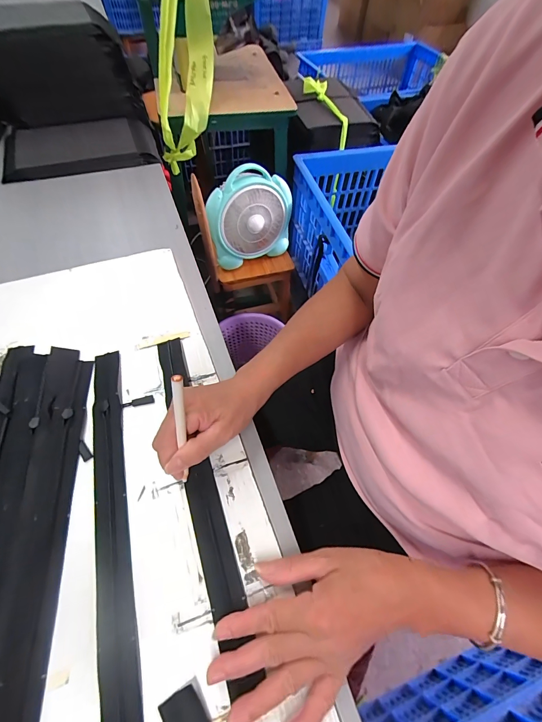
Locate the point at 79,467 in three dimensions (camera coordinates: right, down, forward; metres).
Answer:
(-0.199, 0.111, 0.349)

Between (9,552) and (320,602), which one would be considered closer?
(320,602)

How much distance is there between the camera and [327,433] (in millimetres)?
559

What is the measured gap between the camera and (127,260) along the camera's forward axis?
518 mm

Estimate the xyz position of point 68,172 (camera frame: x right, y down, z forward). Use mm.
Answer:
(-381, -356, 622)

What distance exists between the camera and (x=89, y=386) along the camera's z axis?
39.5 centimetres

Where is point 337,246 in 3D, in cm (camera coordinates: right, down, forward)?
(17.3, -30.1, 86.5)

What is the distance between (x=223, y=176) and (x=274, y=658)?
179.7 cm

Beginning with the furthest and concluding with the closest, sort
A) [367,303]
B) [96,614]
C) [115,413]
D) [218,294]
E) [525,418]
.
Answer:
1. [218,294]
2. [367,303]
3. [115,413]
4. [96,614]
5. [525,418]

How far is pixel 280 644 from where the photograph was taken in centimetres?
26.0

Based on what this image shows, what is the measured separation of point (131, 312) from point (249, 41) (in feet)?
2.819

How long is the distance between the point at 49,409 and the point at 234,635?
11.40 inches

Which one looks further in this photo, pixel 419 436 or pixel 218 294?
pixel 218 294

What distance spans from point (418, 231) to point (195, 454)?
264 mm

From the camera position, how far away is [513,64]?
18.3 cm

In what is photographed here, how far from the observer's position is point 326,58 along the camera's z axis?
66.54 inches

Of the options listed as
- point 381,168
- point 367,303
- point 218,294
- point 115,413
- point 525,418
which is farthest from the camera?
point 381,168

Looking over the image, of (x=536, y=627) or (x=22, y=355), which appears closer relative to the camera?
(x=536, y=627)

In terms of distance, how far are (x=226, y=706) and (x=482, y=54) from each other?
0.481m

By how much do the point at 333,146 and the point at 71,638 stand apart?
1.245 metres

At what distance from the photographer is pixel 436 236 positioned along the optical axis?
235 millimetres

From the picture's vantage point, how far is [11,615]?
0.904 ft

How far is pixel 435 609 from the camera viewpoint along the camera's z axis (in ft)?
0.889
